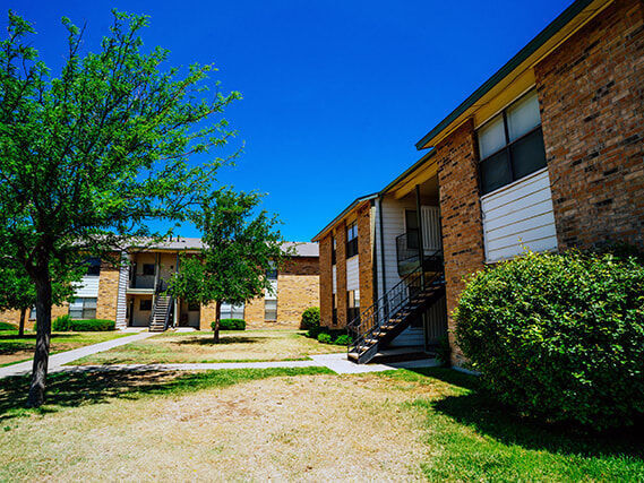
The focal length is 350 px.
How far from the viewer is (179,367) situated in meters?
10.7

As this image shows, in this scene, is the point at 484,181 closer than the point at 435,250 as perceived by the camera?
Yes

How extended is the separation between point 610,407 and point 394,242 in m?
10.7

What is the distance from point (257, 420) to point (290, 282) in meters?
23.0

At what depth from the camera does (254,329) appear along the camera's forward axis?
1061 inches

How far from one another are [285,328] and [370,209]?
52.7 feet

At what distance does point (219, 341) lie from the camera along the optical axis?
1814cm

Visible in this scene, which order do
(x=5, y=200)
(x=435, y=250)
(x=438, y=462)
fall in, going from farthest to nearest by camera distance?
1. (x=435, y=250)
2. (x=5, y=200)
3. (x=438, y=462)

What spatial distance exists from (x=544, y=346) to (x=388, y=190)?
33.8 feet

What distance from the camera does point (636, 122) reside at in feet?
16.9

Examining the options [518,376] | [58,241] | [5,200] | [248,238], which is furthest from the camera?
[248,238]

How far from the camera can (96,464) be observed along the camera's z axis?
3.96 meters

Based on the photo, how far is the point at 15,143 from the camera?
5.55 meters

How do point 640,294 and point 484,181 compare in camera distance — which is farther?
point 484,181

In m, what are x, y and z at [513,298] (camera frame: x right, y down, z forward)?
(2.65, 0.78, 5.01)

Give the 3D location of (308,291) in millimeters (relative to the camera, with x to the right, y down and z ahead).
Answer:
(-1139, 4074, 28900)

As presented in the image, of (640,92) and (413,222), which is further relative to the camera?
(413,222)

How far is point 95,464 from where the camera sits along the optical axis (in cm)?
396

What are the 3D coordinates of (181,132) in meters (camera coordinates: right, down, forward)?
(-2.94, -2.28, 7.29)

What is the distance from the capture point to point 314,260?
1170 inches

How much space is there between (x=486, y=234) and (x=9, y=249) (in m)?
9.33

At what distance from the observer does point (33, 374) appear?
6337 millimetres

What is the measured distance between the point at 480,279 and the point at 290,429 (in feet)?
12.3
